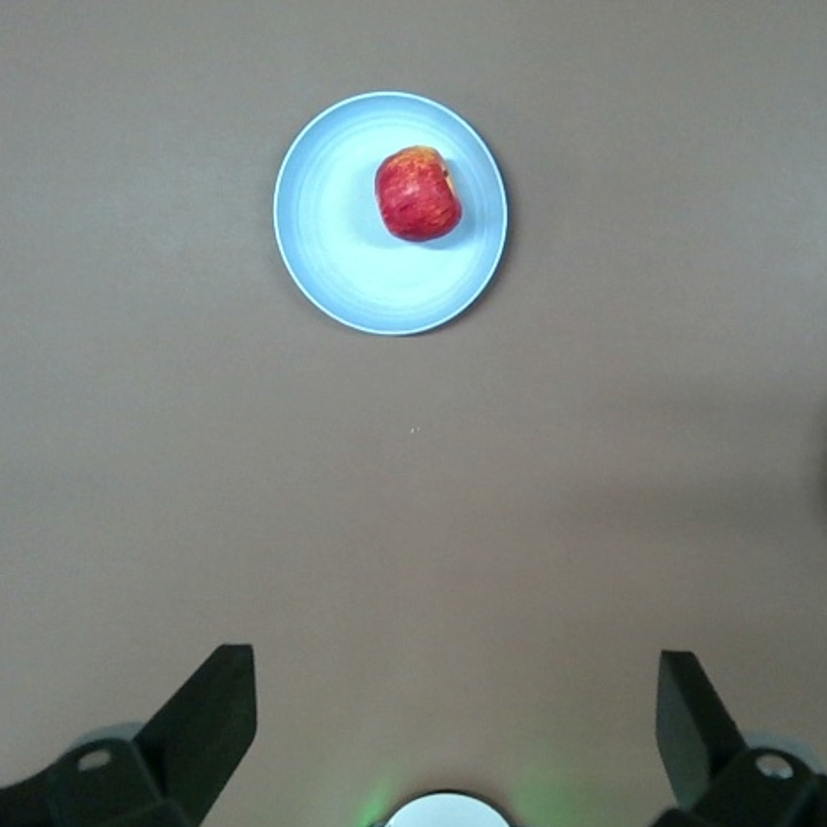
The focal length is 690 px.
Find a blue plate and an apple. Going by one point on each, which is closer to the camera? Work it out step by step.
Blue plate: at (375, 281), depth ≈ 60.7 cm
Apple: at (417, 202), depth ≈ 52.5 cm
Depths: 52.5 < 60.7
Closer: apple
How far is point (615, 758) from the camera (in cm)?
70.8
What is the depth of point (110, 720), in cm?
70.8
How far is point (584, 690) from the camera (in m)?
0.693
